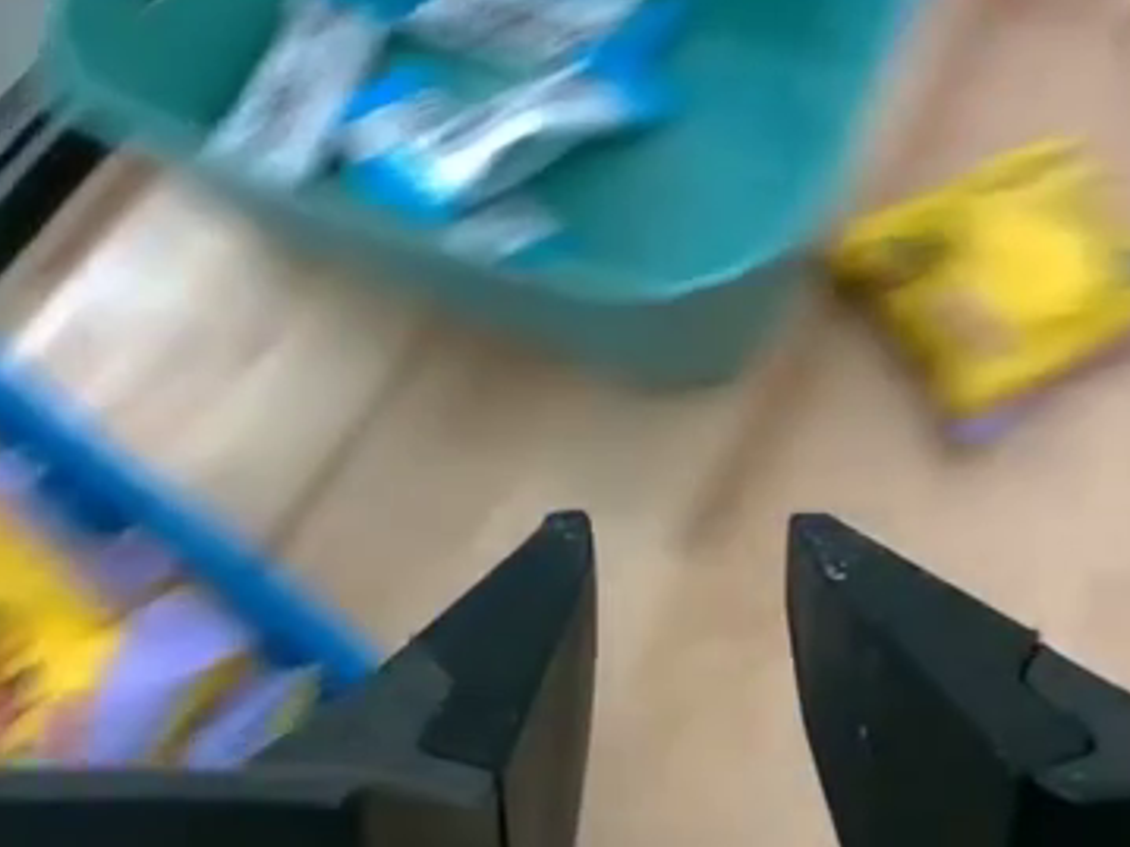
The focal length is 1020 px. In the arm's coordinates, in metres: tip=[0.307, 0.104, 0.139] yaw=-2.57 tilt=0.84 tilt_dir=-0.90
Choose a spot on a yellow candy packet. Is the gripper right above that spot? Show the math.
Yellow candy packet: pixel (1008, 275)
Going straight down, the gripper lands at: (716, 748)
Gap right in the picture ≈ 0.080 m
Gap up in the picture ≈ 0.109 m
Picture right, in the arm's axes = (cos(yaw), sin(yaw)) = (cos(-2.57), sin(-2.57)) = (-0.841, -0.541)
Picture up, in the arm's axes = (-sin(yaw), cos(yaw)) = (0.541, -0.841)
Move = gap right × picture right + gap up × picture up = 0.080 × (-0.841, -0.541) + 0.109 × (0.541, -0.841) = (-0.008, -0.135) m
Target = tip + move = (0.307, 0.104) + (-0.008, -0.135) = (0.299, -0.031) m
Length of the move = √((-0.008)² + (-0.135)²) = 0.135 m
Lined up (within 0.02 m)? 0.135 ≥ 0.02, so no
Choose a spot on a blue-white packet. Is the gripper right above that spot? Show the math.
Blue-white packet: pixel (272, 133)
Going straight down, the gripper lands at: (716, 748)
Gap right in the picture ≈ -0.121 m
Gap up in the picture ≈ 0.169 m
Picture right, in the arm's axes = (cos(yaw), sin(yaw)) = (cos(-2.57), sin(-2.57)) = (-0.841, -0.541)
Picture up, in the arm's axes = (-sin(yaw), cos(yaw)) = (0.541, -0.841)
Move = gap right × picture right + gap up × picture up = -0.121 × (-0.841, -0.541) + 0.169 × (0.541, -0.841) = (0.193, -0.077) m
Target = tip + move = (0.307, 0.104) + (0.193, -0.077) = (0.500, 0.027) m
Length of the move = √(0.193² + (-0.077)²) = 0.208 m
Lined up (within 0.02 m)? 0.208 ≥ 0.02, so no
